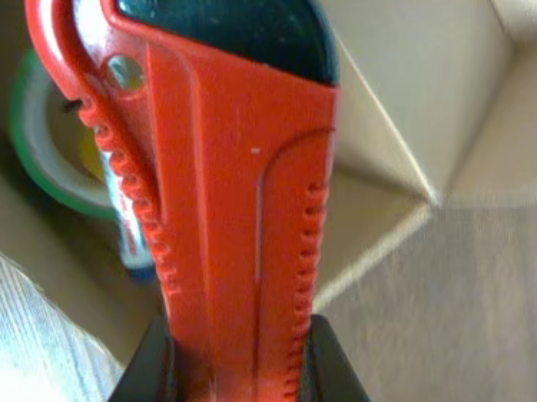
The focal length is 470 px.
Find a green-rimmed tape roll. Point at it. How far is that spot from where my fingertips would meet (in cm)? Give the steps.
Where the fingertips would meet: pixel (239, 337), depth ≈ 9.5 cm
Green-rimmed tape roll: pixel (70, 185), depth ≈ 20.3 cm
Ahead = object depth − fingertip depth = 20.3 − 9.5 = 10.8 cm
Right of the fingertips ≈ -7.4 cm
Down from the fingertips ≈ -2.7 cm
Total distance = √(ahead² + right² + down²) = √(10.8² + (-7.4)² + (-2.7)²) = 13.4 cm
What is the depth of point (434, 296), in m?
0.324
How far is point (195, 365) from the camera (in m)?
0.083
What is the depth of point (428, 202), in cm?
19.2
